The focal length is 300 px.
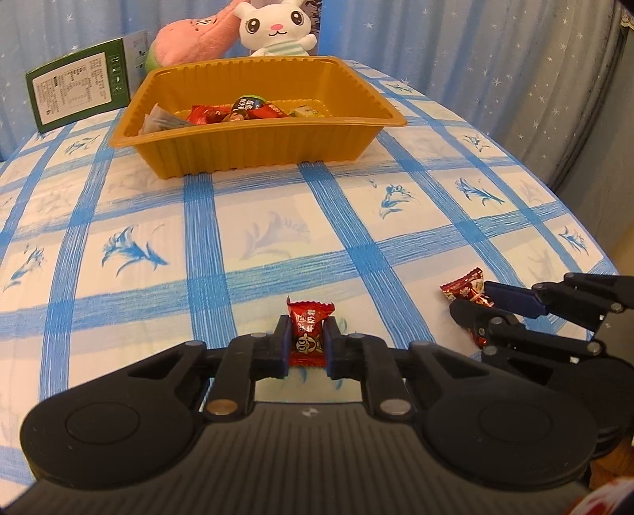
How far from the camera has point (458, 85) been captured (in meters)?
0.747

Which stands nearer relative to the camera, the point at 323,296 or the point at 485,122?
the point at 323,296

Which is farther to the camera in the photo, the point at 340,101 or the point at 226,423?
the point at 340,101

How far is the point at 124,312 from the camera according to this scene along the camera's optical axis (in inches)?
6.58

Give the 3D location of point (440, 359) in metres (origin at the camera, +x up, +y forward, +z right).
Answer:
(-0.034, 0.083, 0.041)

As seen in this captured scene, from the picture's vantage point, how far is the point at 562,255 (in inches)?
9.53

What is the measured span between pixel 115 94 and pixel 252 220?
0.392 metres

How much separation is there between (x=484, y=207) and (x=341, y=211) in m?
0.168

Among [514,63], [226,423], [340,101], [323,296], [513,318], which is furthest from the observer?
[514,63]

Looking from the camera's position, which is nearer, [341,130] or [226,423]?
[226,423]

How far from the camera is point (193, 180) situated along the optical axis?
0.265m

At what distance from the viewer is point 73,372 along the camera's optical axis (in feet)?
0.431

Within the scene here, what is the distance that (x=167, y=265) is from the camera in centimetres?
19.7

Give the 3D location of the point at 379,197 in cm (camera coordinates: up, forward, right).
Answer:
(5.0, 27.0, 6.6)

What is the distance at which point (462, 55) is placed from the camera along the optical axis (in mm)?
659

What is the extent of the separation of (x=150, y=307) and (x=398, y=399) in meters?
0.168

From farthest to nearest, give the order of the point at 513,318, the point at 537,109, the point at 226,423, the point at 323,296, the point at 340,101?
the point at 537,109, the point at 340,101, the point at 323,296, the point at 513,318, the point at 226,423

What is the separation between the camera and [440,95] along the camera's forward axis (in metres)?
0.744

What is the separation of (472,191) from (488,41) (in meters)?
0.785

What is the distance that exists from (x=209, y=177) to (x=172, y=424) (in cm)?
25.2

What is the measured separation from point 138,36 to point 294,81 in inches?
14.57

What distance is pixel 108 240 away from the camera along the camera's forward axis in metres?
0.205

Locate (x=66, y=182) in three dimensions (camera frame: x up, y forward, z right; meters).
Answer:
(0.079, 0.251, -0.282)
